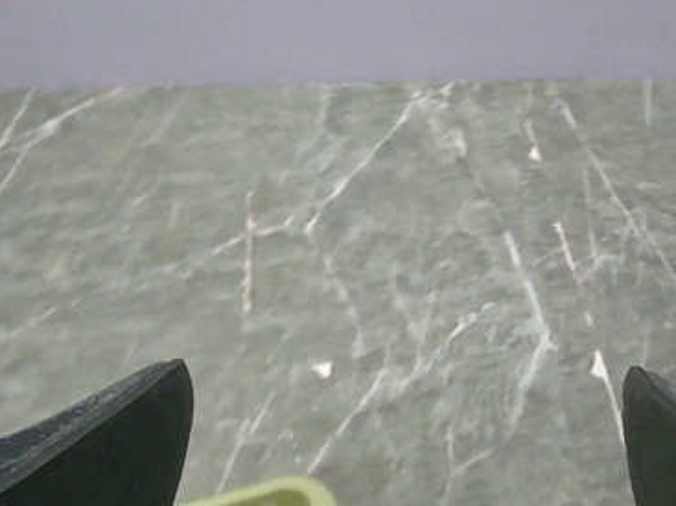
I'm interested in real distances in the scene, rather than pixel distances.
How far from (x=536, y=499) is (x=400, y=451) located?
0.275ft

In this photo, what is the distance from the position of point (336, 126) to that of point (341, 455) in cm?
27.9

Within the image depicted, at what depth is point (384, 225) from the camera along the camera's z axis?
0.572 metres

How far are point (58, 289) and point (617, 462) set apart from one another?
0.370 m

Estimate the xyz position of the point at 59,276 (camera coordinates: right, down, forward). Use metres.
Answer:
(-0.178, 0.016, 0.542)

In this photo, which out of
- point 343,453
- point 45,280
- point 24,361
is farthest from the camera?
point 45,280

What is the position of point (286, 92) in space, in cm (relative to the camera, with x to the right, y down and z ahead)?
(-3.9, -12.8, 65.8)

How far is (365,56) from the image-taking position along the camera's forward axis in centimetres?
65.4

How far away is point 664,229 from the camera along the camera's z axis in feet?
1.878

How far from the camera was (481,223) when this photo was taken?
57.4 centimetres

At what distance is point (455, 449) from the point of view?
1.521 ft

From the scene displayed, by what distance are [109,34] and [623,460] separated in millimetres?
476

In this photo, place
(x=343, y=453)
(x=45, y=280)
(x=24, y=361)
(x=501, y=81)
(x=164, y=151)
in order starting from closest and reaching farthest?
(x=343, y=453)
(x=24, y=361)
(x=45, y=280)
(x=164, y=151)
(x=501, y=81)

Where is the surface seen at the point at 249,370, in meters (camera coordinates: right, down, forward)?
(-0.053, 0.073, 0.498)

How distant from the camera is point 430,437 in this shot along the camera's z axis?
0.470 m

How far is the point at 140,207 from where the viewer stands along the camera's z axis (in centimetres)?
58.1

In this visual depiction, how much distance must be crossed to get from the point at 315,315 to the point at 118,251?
0.142 metres

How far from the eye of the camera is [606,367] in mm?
498

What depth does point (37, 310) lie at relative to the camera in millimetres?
526

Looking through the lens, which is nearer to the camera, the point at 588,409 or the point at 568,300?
the point at 588,409

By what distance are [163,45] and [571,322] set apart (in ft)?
1.222

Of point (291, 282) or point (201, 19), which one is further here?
point (201, 19)

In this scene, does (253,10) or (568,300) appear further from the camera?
(253,10)
